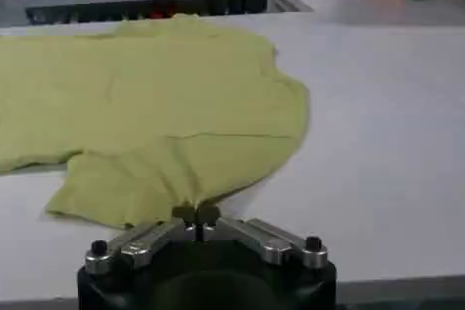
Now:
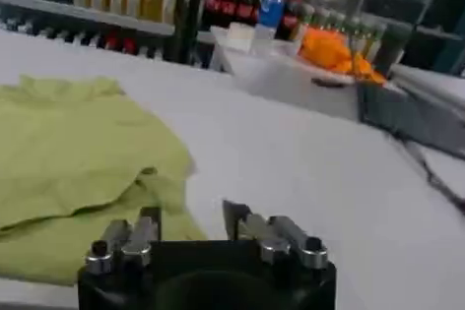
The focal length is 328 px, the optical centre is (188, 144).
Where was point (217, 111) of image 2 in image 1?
[316, 51]
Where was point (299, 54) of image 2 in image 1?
out of view
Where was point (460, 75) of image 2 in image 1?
out of view
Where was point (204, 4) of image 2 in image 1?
out of view
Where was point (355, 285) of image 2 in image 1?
out of view
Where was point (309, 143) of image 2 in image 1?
[439, 60]
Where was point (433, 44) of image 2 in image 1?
out of view
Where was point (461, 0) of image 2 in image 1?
out of view
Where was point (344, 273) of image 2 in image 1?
out of view
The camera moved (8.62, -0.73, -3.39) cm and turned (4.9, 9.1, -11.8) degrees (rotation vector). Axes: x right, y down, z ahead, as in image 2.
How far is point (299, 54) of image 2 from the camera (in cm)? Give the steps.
Match in image 1: out of view, so can't triangulate
Depth by eye ≈ 116.0 cm
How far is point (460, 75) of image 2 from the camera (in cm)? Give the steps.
Match in image 1: out of view, so can't triangulate
Depth by eye ≈ 233.3 cm
